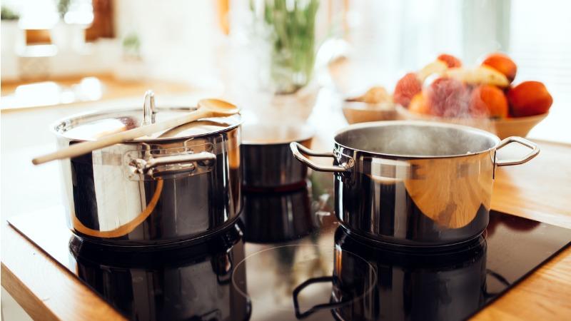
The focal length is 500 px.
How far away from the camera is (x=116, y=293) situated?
0.50m

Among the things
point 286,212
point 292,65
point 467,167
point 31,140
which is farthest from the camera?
point 31,140

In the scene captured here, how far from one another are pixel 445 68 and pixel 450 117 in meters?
0.16

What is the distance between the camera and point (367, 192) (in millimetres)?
570

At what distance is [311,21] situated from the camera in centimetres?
148

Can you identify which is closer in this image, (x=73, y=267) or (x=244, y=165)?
(x=73, y=267)

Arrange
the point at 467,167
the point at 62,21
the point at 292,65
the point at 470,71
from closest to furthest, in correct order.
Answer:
the point at 467,167 < the point at 470,71 < the point at 292,65 < the point at 62,21

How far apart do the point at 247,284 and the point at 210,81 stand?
7.75ft

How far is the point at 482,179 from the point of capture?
0.56m

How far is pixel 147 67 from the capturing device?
2.84 meters

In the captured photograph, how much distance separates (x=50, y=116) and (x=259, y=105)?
117 cm

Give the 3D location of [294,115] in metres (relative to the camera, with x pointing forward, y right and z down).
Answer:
(1.24, 0.02, -0.11)

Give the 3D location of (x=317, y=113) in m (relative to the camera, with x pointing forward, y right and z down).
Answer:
(1.51, 0.10, -0.14)

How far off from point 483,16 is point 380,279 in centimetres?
197

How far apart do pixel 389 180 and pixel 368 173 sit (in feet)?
0.09

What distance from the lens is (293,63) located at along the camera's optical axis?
1.44 metres

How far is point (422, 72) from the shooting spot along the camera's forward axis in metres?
1.06

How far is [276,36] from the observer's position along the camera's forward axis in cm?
144

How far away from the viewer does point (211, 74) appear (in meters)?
2.85

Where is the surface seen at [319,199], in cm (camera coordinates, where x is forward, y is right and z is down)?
(80, 5, 6)

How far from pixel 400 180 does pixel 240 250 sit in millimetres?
216

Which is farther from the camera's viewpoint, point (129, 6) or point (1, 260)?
point (129, 6)

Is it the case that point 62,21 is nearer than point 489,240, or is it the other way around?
point 489,240
